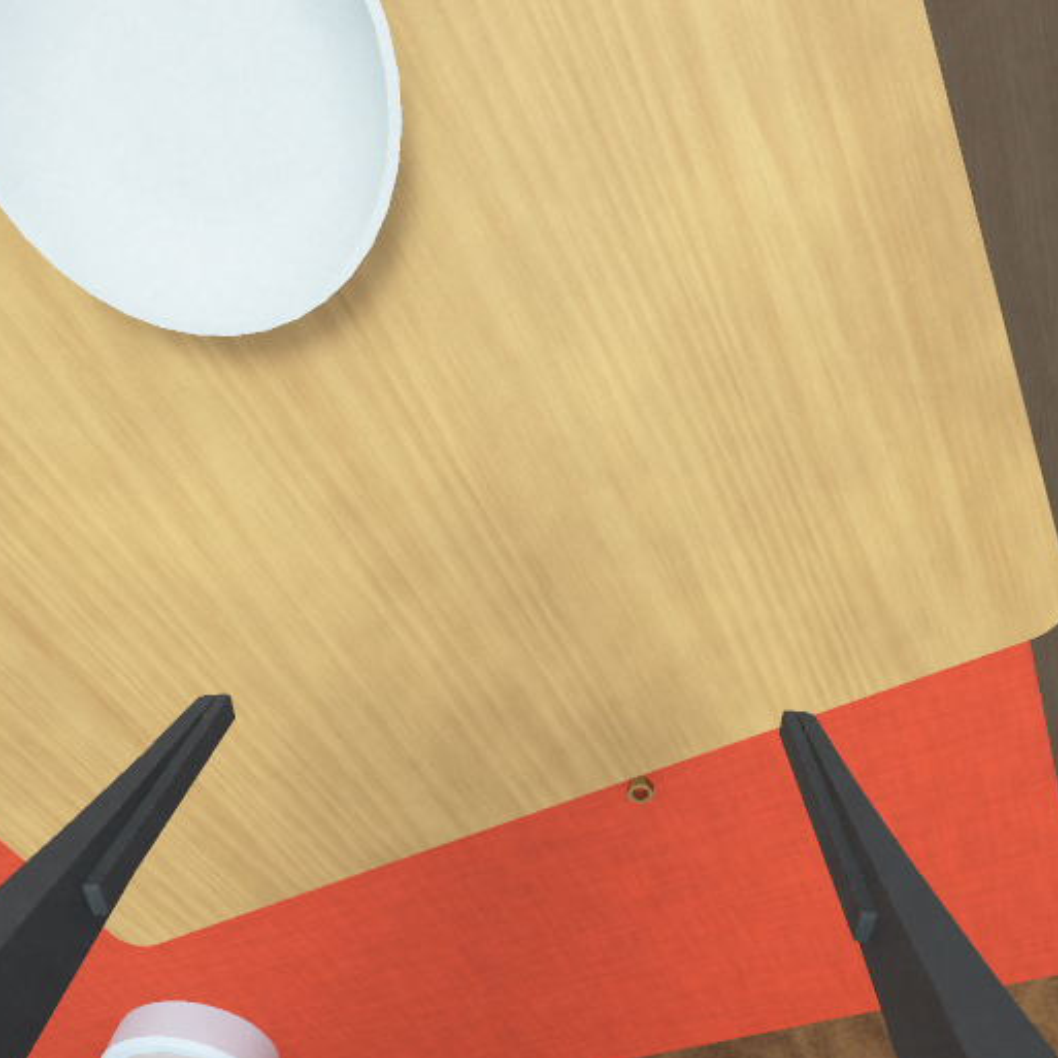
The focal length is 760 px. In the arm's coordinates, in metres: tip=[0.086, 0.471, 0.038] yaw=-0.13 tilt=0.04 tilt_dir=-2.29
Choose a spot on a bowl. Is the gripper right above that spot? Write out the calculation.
Bowl: pixel (192, 149)
Going straight down, the gripper lands at: (552, 437)
Gap right in the image: about -0.096 m
Gap up in the image: about 0.078 m
Image right, in the arm's axes = (cos(yaw), sin(yaw)) = (cos(-0.13), sin(-0.13)) = (0.992, -0.130)
Image up, in the arm's axes = (-sin(yaw), cos(yaw)) = (0.130, 0.992)
Move = gap right * image right + gap up * image up = -0.096 * (0.992, -0.130) + 0.078 * (0.130, 0.992) = (-0.085, 0.090) m
Target = tip + move = (0.086, 0.471) + (-0.085, 0.090) = (0.001, 0.561) m
Distance to move = sqrt((-0.085)^2 + 0.090^2) = 0.124 m
Lined up (within 0.02 m)? 0.124 >= 0.02, so no
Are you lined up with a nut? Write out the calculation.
Nut: pixel (640, 792)
Going straight down, the gripper lands at: (552, 437)
Gap right in the image: about 0.038 m
Gap up in the image: about -0.149 m
Image right, in the arm's axes = (cos(yaw), sin(yaw)) = (cos(-0.13), sin(-0.13)) = (0.992, -0.130)
Image up, in the arm's axes = (-sin(yaw), cos(yaw)) = (0.130, 0.992)
Move = gap right * image right + gap up * image up = 0.038 * (0.992, -0.130) + (-0.149) * (0.130, 0.992) = (0.018, -0.153) m
Target = tip + move = (0.086, 0.471) + (0.018, -0.153) = (0.104, 0.318) m
Distance to move = sqrt(0.018^2 + (-0.153)^2) = 0.154 m
Lined up (within 0.02 m)? 0.154 >= 0.02, so no
